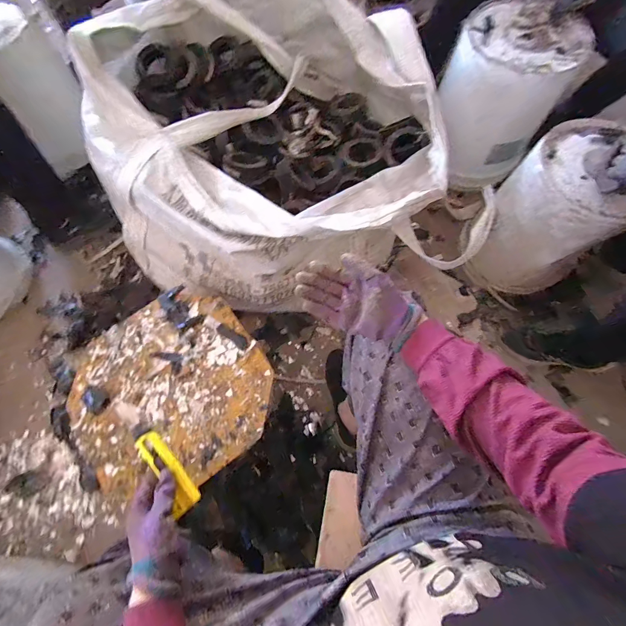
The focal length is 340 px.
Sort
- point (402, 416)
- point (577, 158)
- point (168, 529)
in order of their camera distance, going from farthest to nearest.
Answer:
point (577, 158)
point (402, 416)
point (168, 529)

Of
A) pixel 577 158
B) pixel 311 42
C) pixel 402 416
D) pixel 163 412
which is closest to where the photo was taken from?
pixel 402 416

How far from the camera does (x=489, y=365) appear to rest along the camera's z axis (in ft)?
1.332

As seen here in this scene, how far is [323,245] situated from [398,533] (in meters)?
0.613

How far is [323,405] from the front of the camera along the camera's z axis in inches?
36.36

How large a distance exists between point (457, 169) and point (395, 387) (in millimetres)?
870

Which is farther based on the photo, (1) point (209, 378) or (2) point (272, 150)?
(2) point (272, 150)

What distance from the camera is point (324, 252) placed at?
2.839 feet

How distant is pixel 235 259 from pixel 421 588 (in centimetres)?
63.4

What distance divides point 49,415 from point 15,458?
0.131m

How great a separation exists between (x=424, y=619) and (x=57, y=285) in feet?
3.934

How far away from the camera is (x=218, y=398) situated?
0.658 metres

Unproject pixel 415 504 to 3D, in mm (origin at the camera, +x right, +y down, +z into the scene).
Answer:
(133, 252, 472)

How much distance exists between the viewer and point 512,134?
0.948m

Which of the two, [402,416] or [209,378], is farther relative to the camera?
[209,378]

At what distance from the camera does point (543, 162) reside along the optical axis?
0.728m

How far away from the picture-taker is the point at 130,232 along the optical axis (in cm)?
82.0

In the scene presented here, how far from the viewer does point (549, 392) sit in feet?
3.137

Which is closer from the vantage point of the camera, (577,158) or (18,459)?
(577,158)

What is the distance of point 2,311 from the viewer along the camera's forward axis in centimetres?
97.3

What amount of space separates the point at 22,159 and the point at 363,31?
101.8 cm

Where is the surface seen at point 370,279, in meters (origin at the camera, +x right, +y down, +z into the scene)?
(0.075, -0.046, 0.460)

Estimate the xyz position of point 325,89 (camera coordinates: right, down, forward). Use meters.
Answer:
(0.039, -0.729, 1.089)
